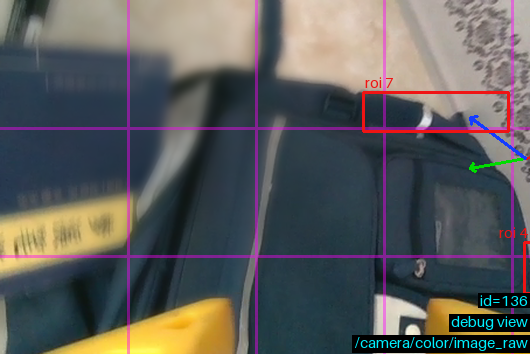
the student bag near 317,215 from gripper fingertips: 26.4 centimetres
